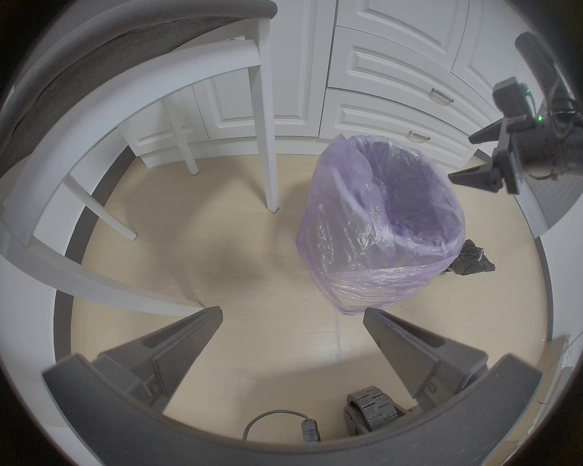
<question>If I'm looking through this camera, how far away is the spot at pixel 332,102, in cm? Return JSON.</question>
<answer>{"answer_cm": 38.7}</answer>
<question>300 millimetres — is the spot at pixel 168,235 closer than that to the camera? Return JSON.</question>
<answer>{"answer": false}</answer>
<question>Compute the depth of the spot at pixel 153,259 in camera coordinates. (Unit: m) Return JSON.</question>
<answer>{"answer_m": 0.364}</answer>
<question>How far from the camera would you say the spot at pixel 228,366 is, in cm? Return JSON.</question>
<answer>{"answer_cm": 25.5}</answer>
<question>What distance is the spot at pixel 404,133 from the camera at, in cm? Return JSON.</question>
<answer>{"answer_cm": 45.0}</answer>
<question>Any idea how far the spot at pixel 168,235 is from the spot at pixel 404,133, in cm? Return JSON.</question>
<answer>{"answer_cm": 88.4}</answer>
